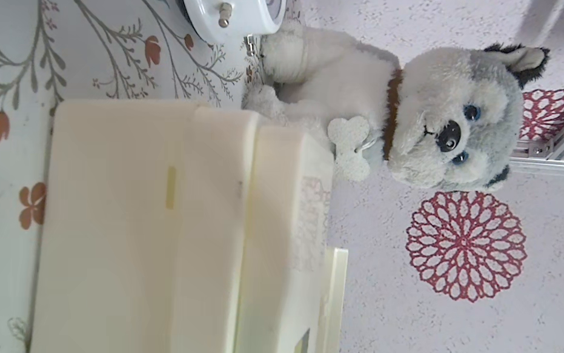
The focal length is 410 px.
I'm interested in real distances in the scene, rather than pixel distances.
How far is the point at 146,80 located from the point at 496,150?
27.2 centimetres

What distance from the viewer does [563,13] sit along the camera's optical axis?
0.528 m

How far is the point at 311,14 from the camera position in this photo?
0.589 m

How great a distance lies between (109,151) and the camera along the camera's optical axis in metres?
0.148

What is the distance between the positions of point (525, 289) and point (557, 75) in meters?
0.350

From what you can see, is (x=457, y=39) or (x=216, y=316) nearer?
(x=216, y=316)

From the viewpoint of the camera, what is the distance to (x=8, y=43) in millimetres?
139

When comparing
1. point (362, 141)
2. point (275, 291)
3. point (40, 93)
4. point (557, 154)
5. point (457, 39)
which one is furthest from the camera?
point (557, 154)

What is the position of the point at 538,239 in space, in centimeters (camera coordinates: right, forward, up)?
(46.3, 77.0, -11.2)

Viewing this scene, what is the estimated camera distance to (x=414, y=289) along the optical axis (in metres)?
0.784

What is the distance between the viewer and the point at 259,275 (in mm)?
131

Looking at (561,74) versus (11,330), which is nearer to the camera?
(11,330)

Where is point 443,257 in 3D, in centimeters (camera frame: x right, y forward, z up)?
(30.4, 79.2, -14.8)

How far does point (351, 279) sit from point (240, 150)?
0.728 m

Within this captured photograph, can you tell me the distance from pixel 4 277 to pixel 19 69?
0.071 meters

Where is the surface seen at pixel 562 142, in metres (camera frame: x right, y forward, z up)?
(0.464, 0.723, 0.050)

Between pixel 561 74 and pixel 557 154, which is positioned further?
pixel 557 154

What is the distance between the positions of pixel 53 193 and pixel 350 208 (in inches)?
29.32

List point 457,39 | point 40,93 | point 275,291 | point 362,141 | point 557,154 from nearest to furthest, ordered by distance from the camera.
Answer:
point 275,291 < point 40,93 < point 362,141 < point 457,39 < point 557,154

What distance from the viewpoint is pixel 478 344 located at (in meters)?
0.733

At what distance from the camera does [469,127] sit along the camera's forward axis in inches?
13.15

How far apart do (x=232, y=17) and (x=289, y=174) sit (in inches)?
5.70

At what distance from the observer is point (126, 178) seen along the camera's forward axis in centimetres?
14.6
